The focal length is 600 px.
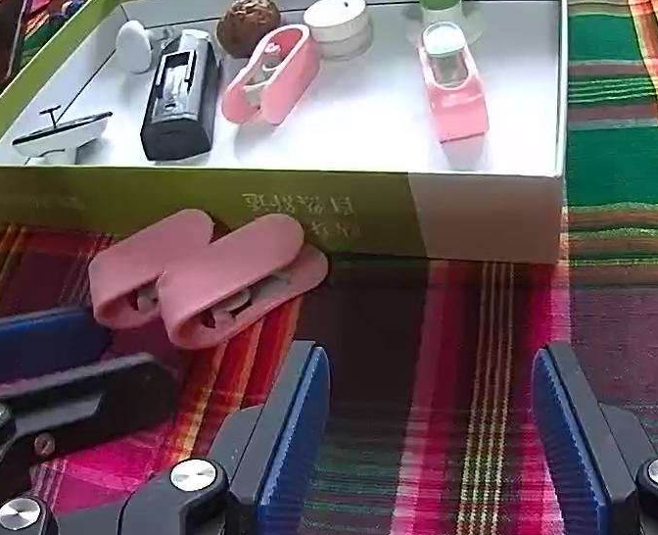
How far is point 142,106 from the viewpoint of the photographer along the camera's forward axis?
0.27m

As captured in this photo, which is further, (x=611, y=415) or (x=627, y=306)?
(x=627, y=306)

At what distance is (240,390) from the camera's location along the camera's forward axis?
166 millimetres

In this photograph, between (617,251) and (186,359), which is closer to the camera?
(617,251)

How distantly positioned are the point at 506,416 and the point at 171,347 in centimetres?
10.0

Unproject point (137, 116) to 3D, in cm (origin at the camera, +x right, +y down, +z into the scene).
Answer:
(-8.9, -6.7, 26.1)

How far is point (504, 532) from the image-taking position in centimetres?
12.4

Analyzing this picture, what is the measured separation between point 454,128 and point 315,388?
0.11 meters

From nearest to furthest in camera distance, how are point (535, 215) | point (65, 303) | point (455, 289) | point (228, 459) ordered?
1. point (228, 459)
2. point (535, 215)
3. point (455, 289)
4. point (65, 303)

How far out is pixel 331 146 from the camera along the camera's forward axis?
213mm

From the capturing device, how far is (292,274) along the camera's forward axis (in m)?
0.18

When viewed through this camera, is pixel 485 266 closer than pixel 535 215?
No

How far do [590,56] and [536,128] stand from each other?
50 mm

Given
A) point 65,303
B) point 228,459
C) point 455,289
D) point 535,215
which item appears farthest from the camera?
point 65,303

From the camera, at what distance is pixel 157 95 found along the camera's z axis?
22.6 centimetres

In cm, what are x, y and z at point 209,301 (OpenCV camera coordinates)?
(-3.3, 0.9, 16.1)

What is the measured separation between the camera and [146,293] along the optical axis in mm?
175

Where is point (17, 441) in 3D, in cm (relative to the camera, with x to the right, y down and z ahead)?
(-6.5, 3.7, 11.0)

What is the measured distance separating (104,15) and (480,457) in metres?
0.29

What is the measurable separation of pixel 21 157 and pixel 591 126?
248mm

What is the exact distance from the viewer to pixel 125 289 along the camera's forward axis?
172 mm

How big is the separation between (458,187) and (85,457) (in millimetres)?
132

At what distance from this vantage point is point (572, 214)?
0.17 m
